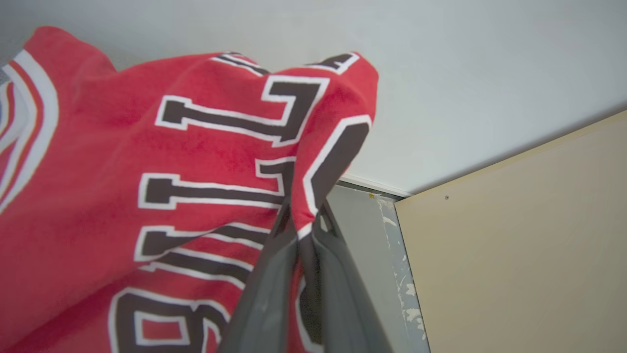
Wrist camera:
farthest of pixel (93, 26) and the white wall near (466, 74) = white wall near (466, 74)
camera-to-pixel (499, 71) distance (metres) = 0.36
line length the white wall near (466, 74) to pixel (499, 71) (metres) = 0.05
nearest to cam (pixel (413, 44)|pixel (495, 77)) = pixel (413, 44)
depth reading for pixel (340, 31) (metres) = 0.30
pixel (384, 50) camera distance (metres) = 0.34
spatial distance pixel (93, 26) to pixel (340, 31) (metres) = 0.30
